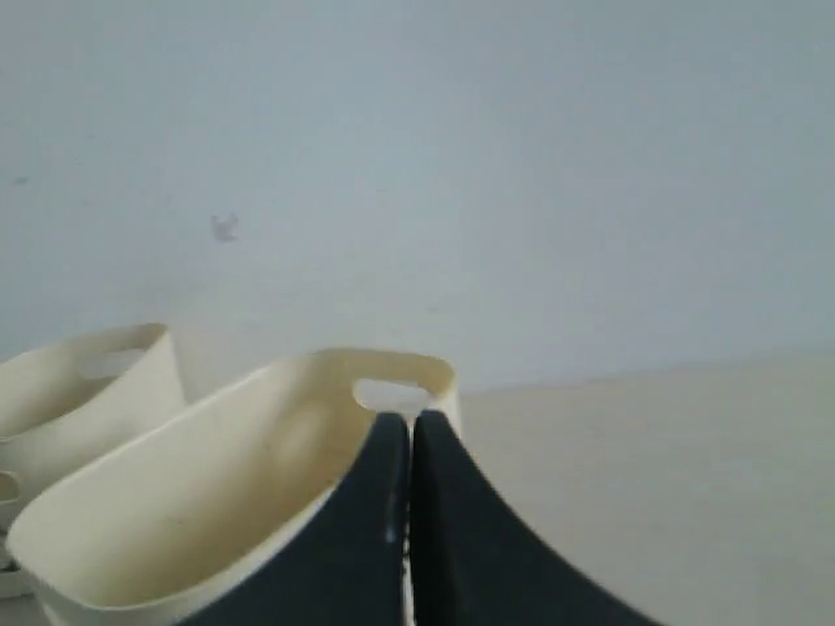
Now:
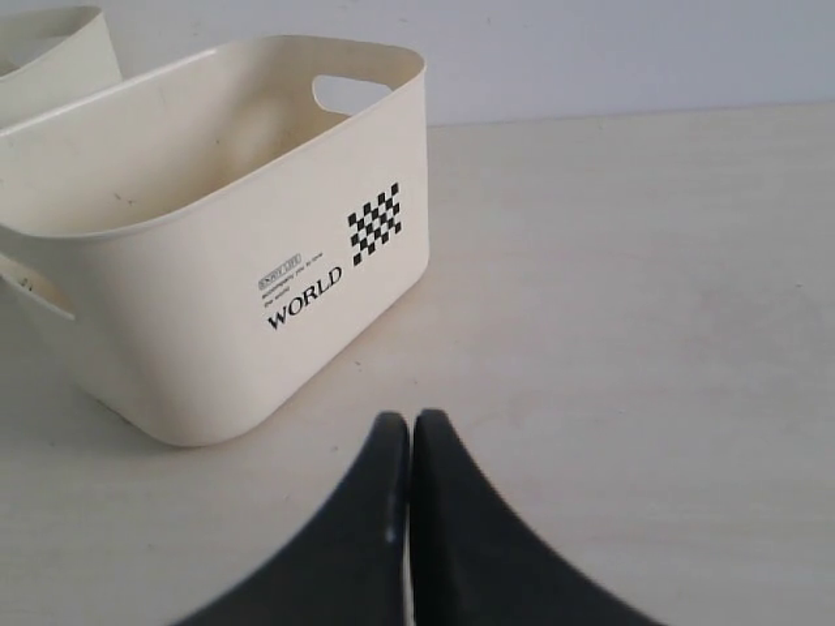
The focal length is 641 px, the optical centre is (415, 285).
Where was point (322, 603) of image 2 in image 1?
on the gripper
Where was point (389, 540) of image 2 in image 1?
on the gripper
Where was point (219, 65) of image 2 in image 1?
[269, 381]
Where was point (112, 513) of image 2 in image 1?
out of view
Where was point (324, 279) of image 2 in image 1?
hidden
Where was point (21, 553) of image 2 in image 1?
out of view
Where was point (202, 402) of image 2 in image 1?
out of view
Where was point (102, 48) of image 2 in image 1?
[165, 364]
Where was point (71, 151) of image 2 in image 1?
[132, 485]
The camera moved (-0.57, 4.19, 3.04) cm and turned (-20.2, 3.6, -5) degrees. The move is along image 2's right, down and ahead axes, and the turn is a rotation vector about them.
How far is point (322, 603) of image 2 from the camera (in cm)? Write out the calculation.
In image 1: it moves with the camera, so can't triangulate
Estimated depth ≈ 6.2 cm
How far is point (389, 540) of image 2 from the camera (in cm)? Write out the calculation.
In image 1: it moves with the camera, so can't triangulate
Estimated depth ≈ 7.5 cm
